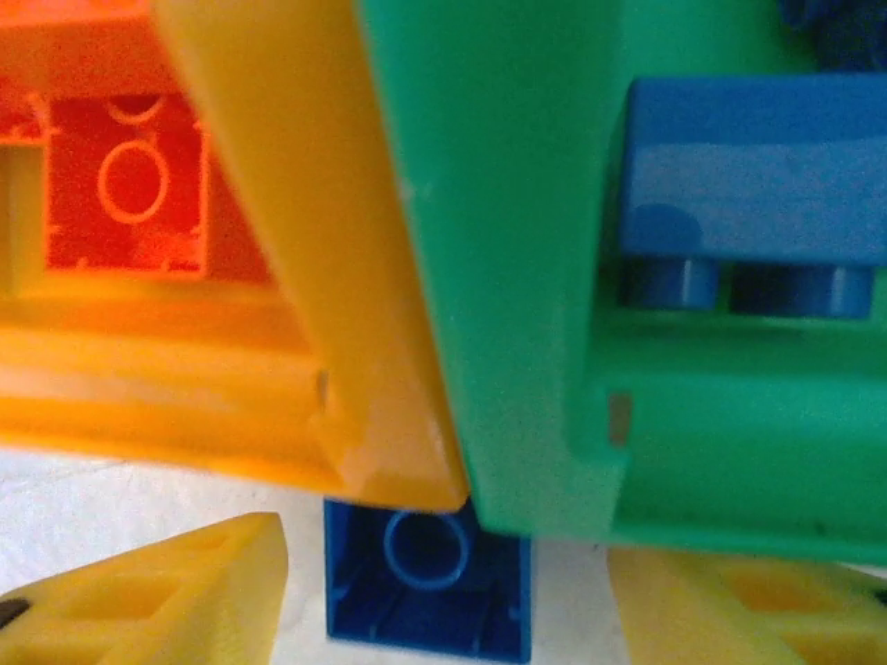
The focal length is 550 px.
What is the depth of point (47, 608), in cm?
6.2
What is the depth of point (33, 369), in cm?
6.9
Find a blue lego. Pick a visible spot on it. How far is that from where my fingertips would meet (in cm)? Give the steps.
Where the fingertips would meet: pixel (445, 539), depth ≈ 9.3 cm
Blue lego: pixel (417, 581), depth ≈ 8.2 cm
Forward = object depth - fingertip depth = 8.2 - 9.3 = -1.1 cm
Right of the fingertips ≈ -0.4 cm
Down from the fingertips ≈ 0.2 cm
Straight-line distance = sqrt(forward^2 + right^2 + down^2) = sqrt((-1.1)^2 + (-0.4)^2 + 0.2^2) = 1.2 cm
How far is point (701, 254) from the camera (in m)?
0.058
